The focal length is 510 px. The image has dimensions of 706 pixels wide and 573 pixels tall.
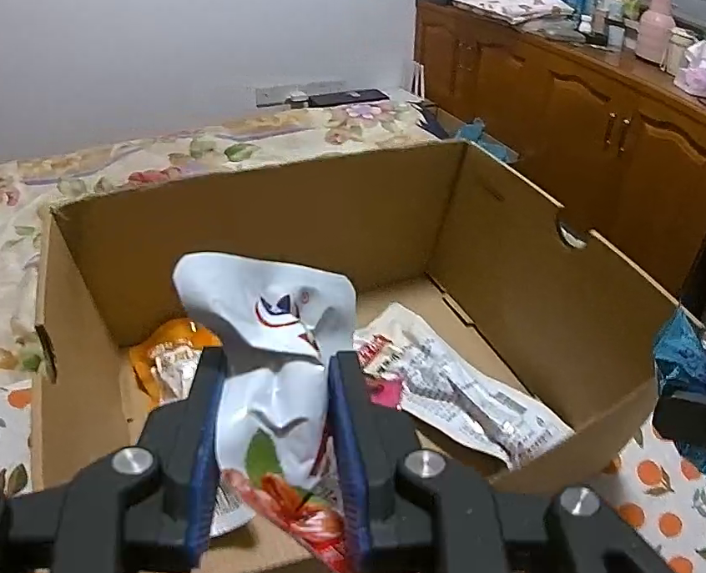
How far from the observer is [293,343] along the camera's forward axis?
4.71 inches

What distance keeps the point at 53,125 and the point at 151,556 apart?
2.104 m

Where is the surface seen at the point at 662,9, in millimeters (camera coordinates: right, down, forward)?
(1062, -856, 1281)

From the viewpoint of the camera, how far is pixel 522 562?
2.94 inches

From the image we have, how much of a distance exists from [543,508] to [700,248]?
4.848ft

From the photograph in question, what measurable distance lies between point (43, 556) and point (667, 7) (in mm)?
1883

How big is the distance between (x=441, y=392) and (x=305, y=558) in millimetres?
208

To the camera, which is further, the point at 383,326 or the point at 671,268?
the point at 671,268

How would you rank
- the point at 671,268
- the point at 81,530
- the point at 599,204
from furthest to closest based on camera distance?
the point at 599,204 → the point at 671,268 → the point at 81,530

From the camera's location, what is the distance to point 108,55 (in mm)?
1648

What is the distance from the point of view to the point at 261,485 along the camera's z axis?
0.342 feet

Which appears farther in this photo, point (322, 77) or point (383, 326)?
point (322, 77)

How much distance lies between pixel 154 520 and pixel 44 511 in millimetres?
19

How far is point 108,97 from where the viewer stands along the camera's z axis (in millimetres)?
1748

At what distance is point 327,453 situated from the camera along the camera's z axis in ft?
0.369

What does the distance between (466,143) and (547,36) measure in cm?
148.6

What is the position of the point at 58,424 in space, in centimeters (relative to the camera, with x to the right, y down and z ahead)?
(-11.8, 6.0, 18.0)

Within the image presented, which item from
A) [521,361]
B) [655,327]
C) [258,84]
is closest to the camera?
[655,327]

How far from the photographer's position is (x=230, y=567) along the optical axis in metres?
0.240

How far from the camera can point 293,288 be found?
135mm

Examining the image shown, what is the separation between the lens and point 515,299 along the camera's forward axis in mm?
358

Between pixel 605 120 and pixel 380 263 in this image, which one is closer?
pixel 380 263

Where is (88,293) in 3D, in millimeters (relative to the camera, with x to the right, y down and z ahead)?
(-174, 7, 309)
